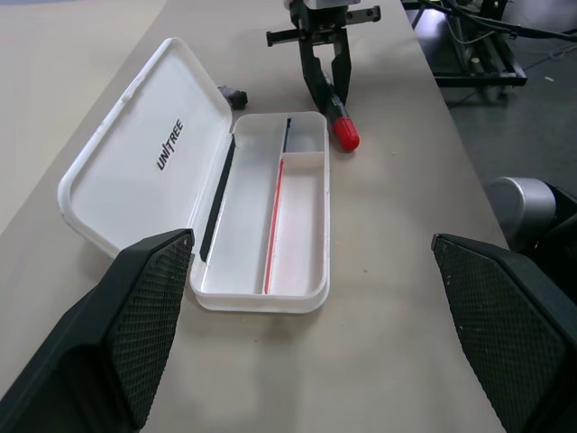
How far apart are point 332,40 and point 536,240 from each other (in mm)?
304

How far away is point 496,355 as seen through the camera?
0.07 m

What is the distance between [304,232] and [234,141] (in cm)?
12.1

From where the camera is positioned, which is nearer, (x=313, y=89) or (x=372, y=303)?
(x=372, y=303)

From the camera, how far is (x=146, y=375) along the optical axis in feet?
0.23

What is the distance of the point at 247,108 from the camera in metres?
0.37

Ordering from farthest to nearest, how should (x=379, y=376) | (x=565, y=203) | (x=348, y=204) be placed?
(x=565, y=203) → (x=348, y=204) → (x=379, y=376)

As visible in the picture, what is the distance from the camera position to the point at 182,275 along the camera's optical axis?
0.10 m

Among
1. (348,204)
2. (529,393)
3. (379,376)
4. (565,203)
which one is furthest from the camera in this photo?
(565,203)

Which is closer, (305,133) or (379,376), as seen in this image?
(379,376)

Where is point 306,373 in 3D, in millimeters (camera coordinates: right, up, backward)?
(10, -86, -196)

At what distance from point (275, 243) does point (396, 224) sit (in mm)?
89

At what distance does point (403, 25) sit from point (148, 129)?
0.40 meters

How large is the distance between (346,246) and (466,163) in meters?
0.13

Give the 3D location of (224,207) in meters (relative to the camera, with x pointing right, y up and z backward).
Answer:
(-0.048, 0.008, -0.270)

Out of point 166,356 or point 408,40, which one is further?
point 408,40

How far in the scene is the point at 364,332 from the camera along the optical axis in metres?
0.21

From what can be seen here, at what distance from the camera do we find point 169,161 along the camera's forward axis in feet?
0.78

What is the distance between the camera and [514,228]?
39.6 centimetres

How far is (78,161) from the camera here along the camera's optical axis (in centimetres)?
16.9

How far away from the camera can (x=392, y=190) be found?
27.8 cm

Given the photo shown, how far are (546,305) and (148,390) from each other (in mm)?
77

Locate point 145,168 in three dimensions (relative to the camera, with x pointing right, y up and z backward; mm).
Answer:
(-86, 30, -214)
